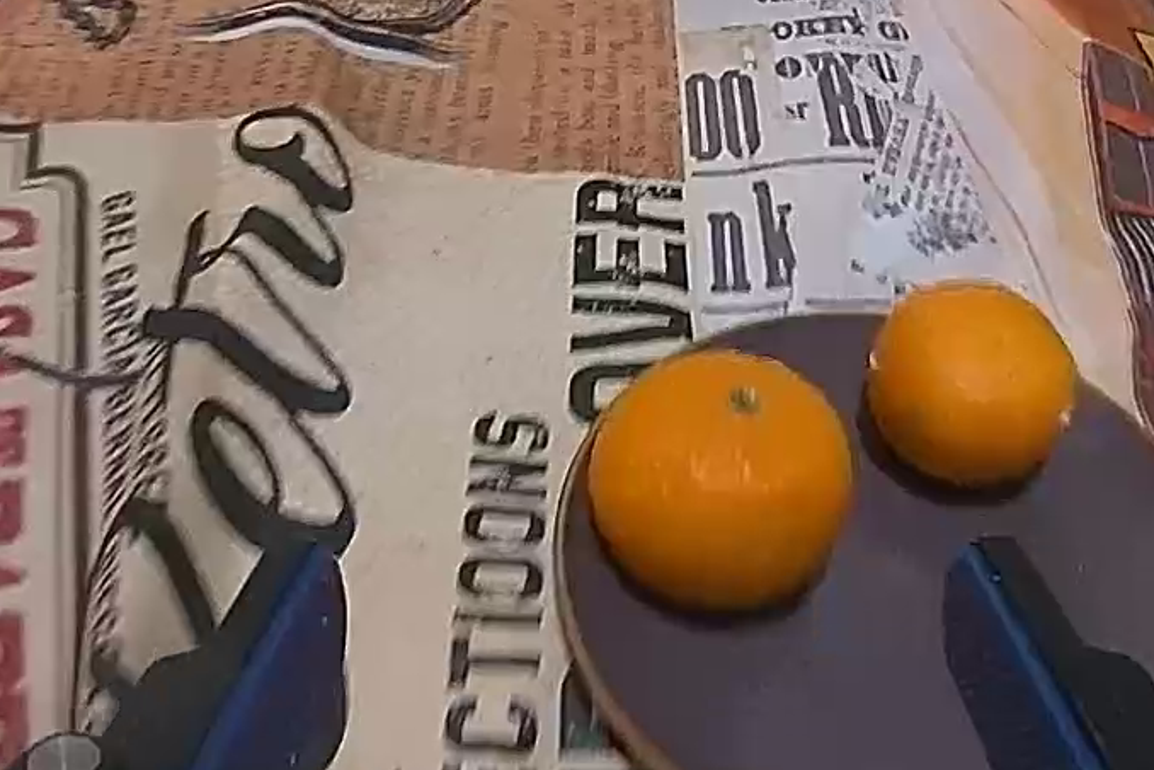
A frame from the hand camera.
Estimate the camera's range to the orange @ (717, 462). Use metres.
about 0.244 metres
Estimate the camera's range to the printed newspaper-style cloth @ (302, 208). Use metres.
about 0.352 metres
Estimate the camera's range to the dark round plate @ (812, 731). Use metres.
about 0.242 metres
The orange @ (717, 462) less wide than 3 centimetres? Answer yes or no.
no
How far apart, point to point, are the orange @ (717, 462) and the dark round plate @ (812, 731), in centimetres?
about 7.4 centimetres
